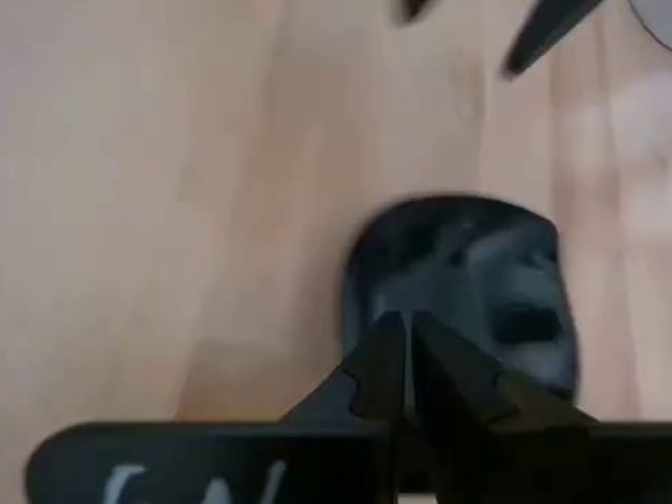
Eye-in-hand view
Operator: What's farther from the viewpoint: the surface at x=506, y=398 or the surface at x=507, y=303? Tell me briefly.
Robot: The surface at x=507, y=303, it's more distant.
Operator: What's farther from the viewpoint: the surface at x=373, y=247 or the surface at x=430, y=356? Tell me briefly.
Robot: The surface at x=373, y=247, it's more distant.
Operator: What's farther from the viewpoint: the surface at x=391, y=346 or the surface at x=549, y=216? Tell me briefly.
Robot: The surface at x=549, y=216, it's more distant.
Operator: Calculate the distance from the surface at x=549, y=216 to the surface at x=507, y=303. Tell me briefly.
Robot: That's roughly 0.09 m.
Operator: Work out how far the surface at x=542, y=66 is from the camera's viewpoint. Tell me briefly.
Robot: Close to 0.22 m.
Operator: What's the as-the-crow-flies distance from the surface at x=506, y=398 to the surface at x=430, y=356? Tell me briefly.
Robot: Approximately 0.02 m.
